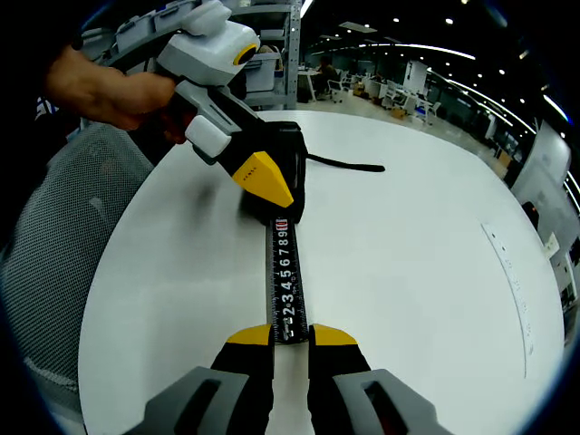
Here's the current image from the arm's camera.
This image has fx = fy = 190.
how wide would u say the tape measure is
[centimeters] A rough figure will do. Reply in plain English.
The real-world width of the tape measure is close to 2cm.
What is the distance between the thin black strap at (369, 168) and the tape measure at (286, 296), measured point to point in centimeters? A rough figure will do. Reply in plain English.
Going straight from the thin black strap at (369, 168) to the tape measure at (286, 296) covers 24cm.
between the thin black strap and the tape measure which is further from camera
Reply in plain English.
Between the thin black strap and the tape measure, the object deeper in the scene is the thin black strap.
